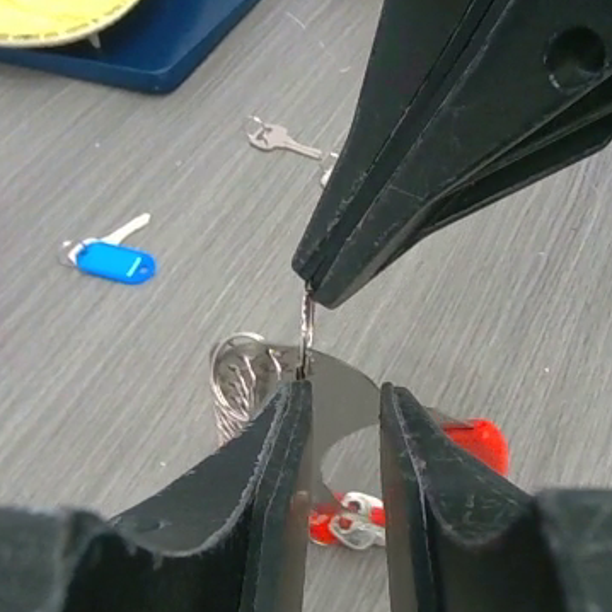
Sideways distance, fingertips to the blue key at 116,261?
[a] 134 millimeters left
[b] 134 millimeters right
a
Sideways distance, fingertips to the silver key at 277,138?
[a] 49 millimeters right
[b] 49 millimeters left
b
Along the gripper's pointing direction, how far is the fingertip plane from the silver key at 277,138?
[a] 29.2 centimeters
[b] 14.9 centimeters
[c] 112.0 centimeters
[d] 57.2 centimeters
a
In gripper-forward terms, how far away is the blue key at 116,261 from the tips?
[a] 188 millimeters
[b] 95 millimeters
a
